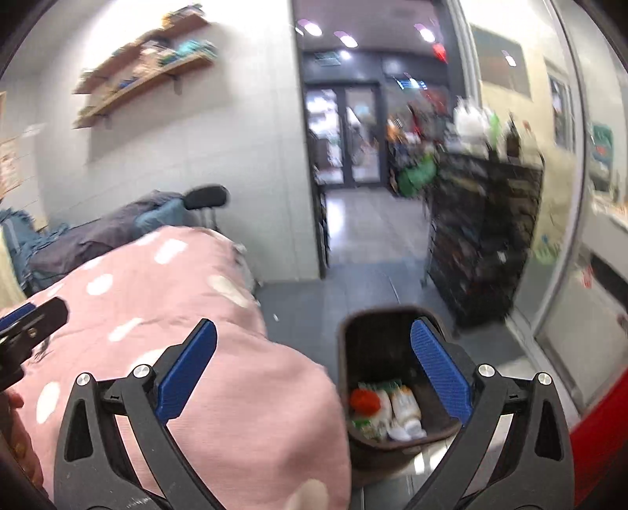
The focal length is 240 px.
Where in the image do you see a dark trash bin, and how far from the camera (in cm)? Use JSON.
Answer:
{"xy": [353, 330], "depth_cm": 48.3}

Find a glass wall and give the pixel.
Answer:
(565, 235)

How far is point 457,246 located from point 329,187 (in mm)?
3703

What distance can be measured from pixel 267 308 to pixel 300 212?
59.5 cm

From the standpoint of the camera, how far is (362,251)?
7.215 ft

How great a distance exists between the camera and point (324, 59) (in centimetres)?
325.1

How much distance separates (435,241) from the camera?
1244 millimetres

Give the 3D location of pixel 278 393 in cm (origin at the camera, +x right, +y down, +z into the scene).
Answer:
(-3.3, 12.5, 18.9)

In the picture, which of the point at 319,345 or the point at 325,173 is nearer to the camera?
the point at 319,345

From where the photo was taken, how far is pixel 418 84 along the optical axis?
11.055ft

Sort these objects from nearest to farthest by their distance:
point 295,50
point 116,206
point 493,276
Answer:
point 493,276, point 295,50, point 116,206

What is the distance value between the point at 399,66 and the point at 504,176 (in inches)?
163.52

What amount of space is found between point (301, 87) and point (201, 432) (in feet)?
4.603

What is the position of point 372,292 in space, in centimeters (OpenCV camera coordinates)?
(34.0, 23.0, 140.5)

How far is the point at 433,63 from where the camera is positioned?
311.1 centimetres

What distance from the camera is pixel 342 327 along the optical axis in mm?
454

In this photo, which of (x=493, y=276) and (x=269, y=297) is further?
(x=269, y=297)

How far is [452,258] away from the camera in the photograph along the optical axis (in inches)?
41.39

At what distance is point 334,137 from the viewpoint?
403.3 centimetres

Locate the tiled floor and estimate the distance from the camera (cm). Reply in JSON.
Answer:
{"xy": [373, 243], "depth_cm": 233.4}
